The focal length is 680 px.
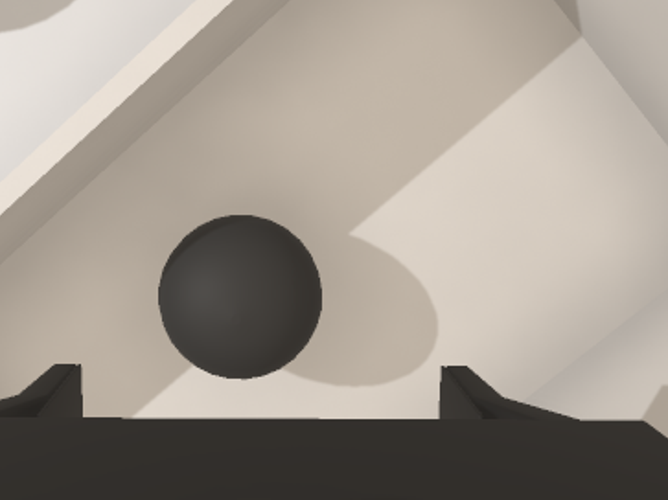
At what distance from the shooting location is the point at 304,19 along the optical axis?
9.70 inches

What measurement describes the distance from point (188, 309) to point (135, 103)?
0.066 m

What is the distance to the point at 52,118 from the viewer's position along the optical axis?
248 millimetres

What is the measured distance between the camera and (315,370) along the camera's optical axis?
272 mm

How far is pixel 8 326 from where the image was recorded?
25.8 cm

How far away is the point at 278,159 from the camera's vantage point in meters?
0.255

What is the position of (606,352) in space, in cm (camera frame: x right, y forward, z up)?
(10.3, 27.1, -3.9)

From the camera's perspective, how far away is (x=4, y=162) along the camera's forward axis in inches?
9.81

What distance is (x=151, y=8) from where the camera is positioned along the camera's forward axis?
0.243 m

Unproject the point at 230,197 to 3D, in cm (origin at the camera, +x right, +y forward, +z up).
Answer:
(-4.0, 25.6, 2.0)

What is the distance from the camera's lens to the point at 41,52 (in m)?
0.243

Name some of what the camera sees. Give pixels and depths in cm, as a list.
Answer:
- bin (435, 164): 26.1 cm
- ball (240, 296): 20.7 cm
